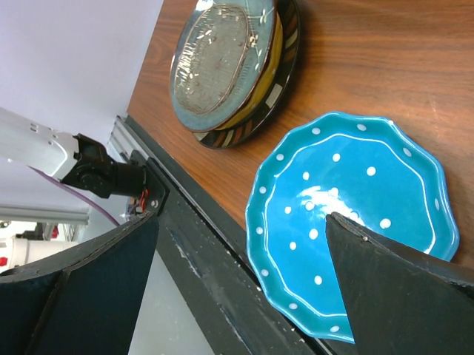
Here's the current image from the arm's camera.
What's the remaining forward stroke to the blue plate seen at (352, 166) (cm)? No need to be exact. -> 10 centimetres
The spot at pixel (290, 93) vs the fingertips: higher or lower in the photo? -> higher
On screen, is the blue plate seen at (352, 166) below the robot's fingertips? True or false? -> false
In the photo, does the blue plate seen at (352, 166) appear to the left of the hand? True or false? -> false
